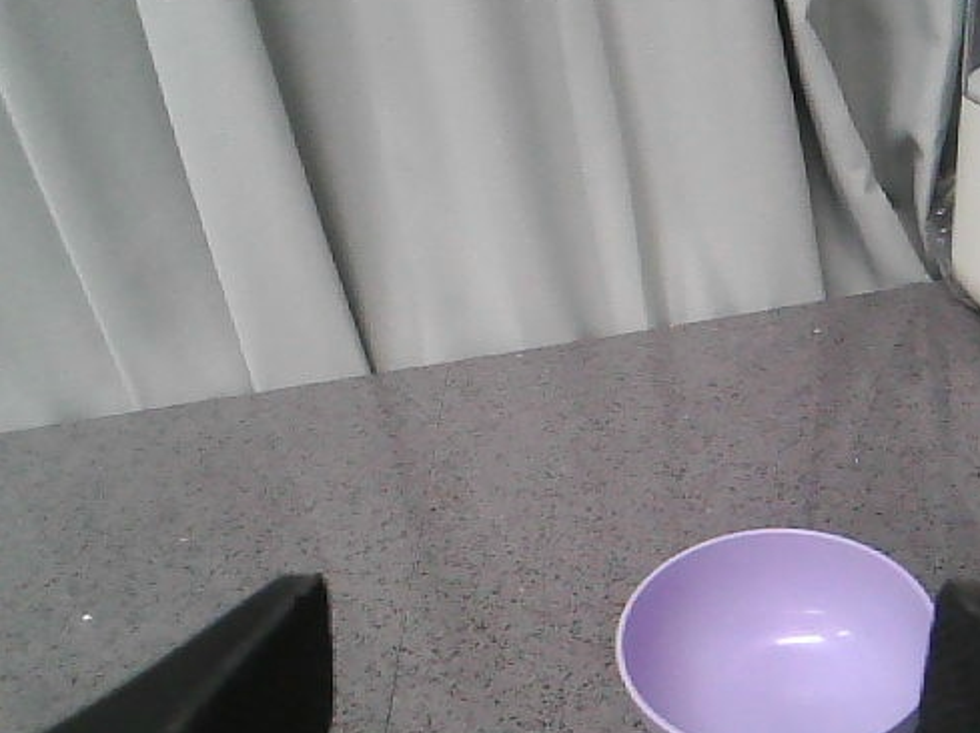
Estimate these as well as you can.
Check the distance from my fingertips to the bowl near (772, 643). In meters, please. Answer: about 0.358 meters
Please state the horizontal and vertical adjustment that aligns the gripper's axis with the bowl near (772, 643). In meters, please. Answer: 0.067 meters to the right; 0.200 meters down
